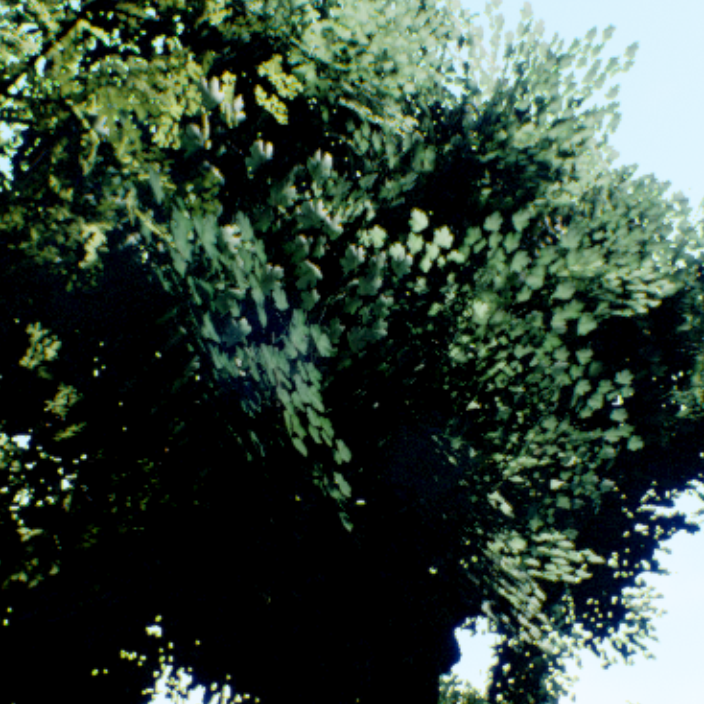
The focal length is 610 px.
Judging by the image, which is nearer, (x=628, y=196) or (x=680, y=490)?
(x=628, y=196)

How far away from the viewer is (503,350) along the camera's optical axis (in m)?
14.6

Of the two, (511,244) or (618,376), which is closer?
(618,376)

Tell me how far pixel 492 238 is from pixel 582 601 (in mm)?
21703

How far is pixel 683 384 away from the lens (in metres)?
26.8

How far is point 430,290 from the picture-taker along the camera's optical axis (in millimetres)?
15756

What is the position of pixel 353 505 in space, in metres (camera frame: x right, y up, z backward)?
(0.11, -7.82, -30.35)

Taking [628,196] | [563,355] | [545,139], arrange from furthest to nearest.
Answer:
[628,196], [545,139], [563,355]

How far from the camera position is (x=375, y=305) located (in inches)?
526

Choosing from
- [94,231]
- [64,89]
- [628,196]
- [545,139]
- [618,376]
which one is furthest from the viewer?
[628,196]

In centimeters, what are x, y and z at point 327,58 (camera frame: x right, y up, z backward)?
(-66, 786, -1763)

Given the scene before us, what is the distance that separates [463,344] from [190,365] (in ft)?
24.5

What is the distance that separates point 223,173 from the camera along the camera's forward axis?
58.3ft

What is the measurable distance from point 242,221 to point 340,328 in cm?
379

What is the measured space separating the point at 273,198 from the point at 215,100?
220 cm

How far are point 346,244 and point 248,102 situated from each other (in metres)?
4.69

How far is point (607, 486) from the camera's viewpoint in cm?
1282

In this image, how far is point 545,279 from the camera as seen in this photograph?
19673 mm

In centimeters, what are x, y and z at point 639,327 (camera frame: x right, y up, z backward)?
(1154, 91, -2467)

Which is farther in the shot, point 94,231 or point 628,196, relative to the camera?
point 628,196

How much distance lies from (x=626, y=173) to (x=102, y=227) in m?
24.4

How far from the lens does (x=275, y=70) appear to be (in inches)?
404

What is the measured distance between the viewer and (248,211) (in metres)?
17.0
